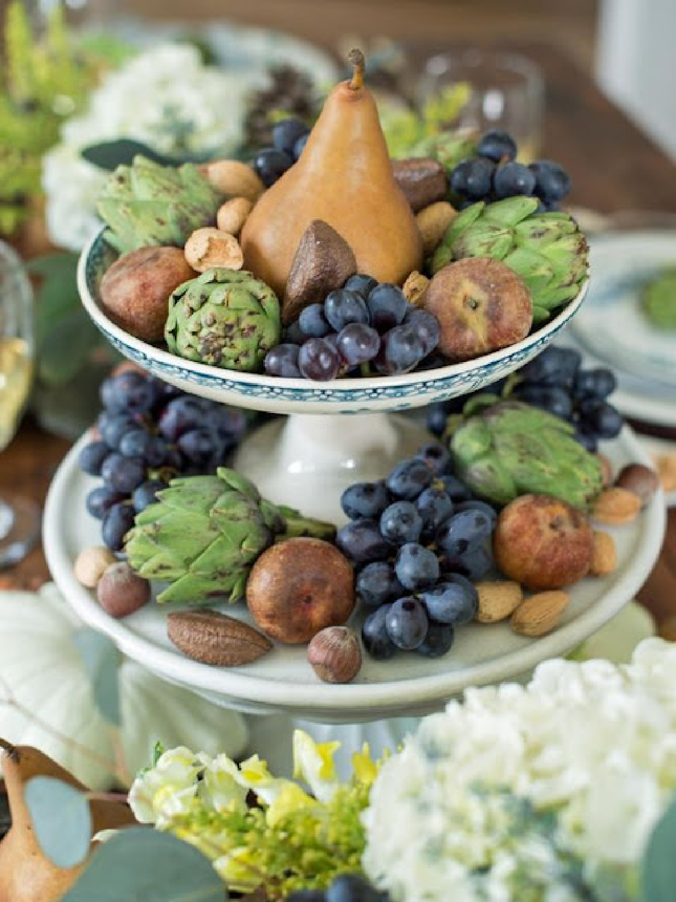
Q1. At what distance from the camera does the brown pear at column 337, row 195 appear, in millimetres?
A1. 675 millimetres

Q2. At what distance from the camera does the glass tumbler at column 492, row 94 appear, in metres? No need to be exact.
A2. 1.21 metres

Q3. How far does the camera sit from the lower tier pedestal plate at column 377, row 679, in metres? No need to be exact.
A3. 0.67 metres

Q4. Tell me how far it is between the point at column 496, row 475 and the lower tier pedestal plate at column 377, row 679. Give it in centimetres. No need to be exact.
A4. 11 centimetres

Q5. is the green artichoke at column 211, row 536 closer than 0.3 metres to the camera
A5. no

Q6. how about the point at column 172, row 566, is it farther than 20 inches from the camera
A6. yes

